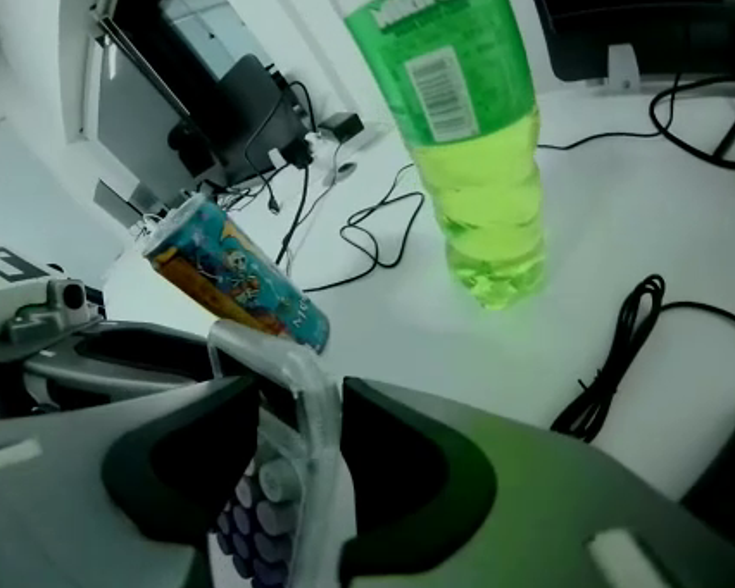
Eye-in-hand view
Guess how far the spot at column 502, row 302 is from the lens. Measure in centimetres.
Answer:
16.2
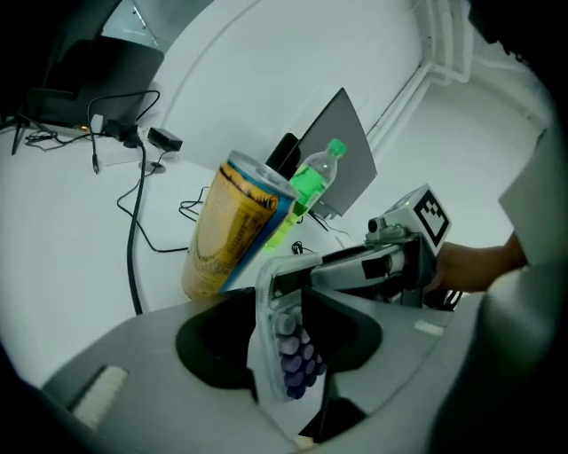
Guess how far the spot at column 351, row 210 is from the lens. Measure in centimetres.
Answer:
103.2
